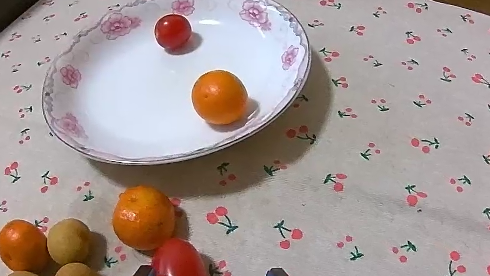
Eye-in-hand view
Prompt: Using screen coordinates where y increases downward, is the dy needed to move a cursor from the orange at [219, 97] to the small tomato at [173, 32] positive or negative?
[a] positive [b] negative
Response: [b] negative

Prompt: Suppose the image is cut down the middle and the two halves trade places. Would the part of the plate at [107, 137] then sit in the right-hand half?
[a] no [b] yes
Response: [b] yes

